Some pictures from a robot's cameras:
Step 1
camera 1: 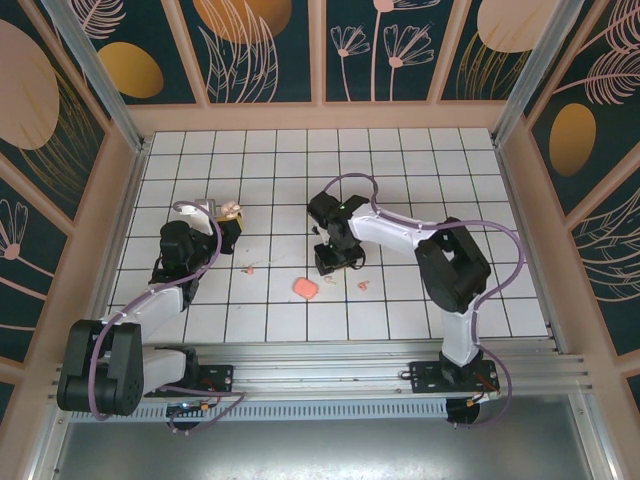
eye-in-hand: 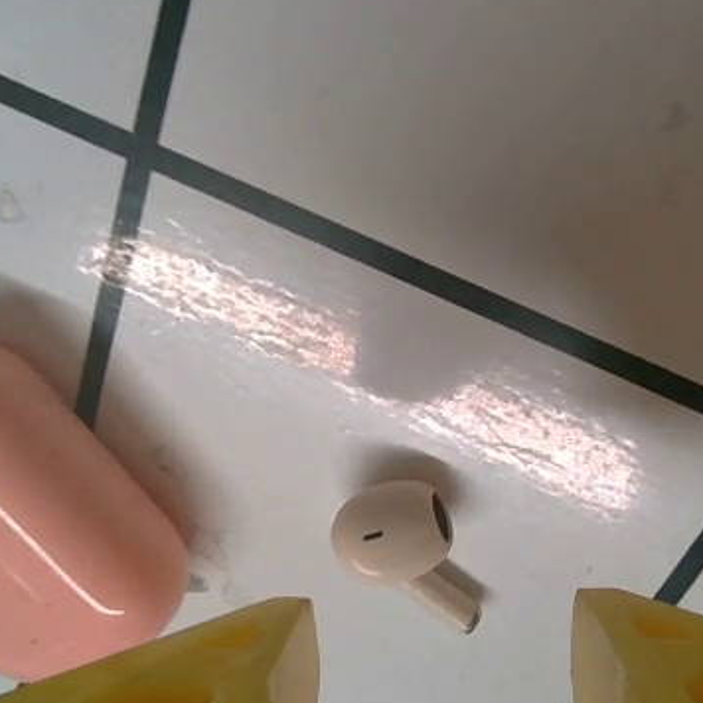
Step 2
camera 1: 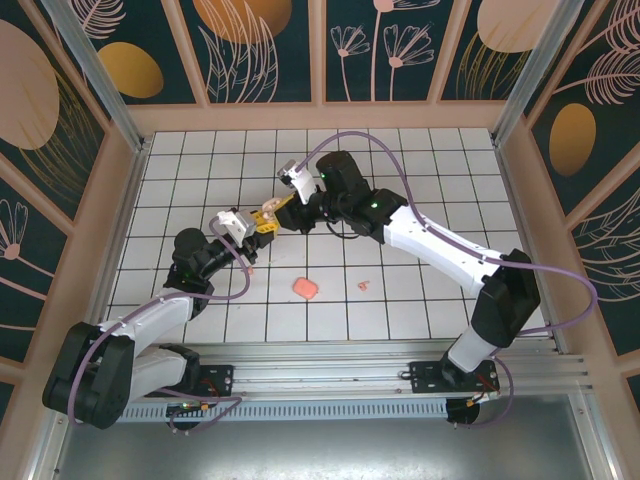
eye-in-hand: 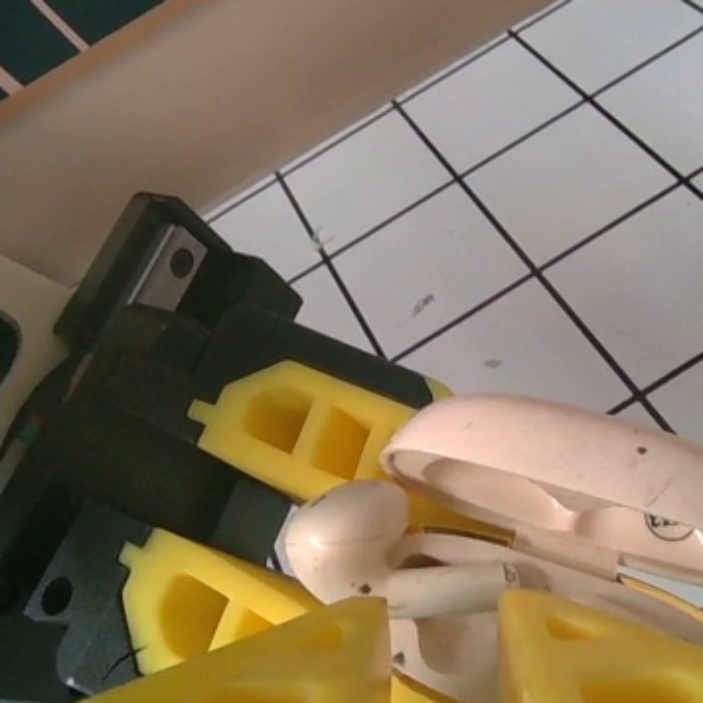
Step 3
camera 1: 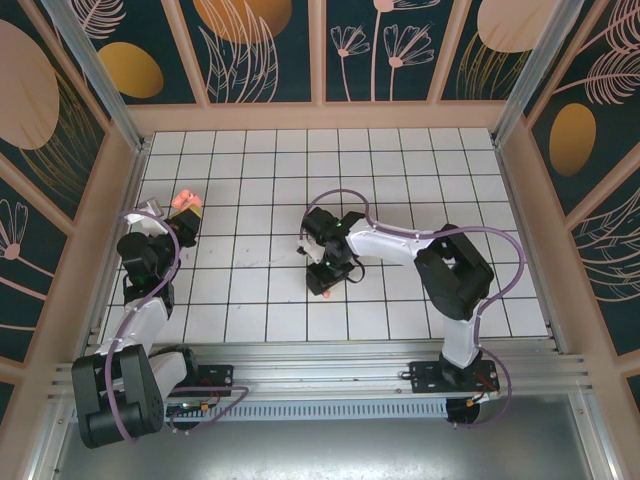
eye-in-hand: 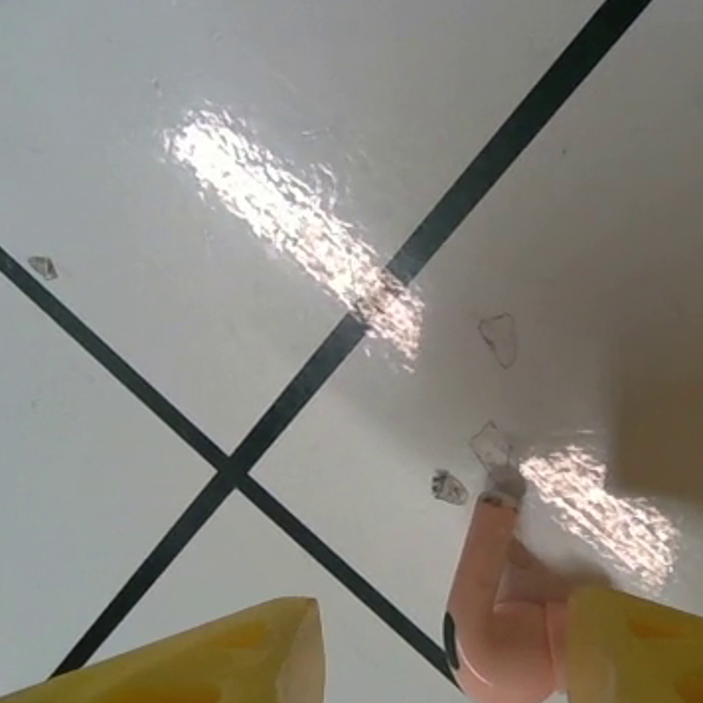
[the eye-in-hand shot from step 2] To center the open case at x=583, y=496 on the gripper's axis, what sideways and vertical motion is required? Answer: 1.7 cm right; 1.4 cm up.
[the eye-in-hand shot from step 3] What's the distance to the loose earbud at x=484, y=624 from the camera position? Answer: Approximately 11.1 cm.
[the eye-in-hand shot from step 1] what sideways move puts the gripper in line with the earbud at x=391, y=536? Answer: 0.7 cm left.
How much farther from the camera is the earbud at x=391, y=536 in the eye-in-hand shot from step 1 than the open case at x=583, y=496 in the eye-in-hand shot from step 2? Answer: 2.3 cm.
